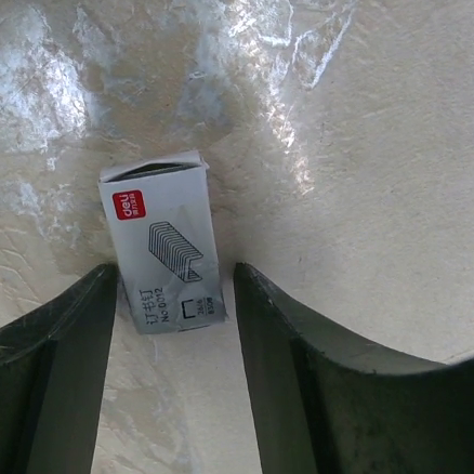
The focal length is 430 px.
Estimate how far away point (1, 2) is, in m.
0.115
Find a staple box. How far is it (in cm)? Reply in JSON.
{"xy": [155, 200], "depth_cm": 12.2}
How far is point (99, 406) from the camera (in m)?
0.119
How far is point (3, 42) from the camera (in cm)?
11.9
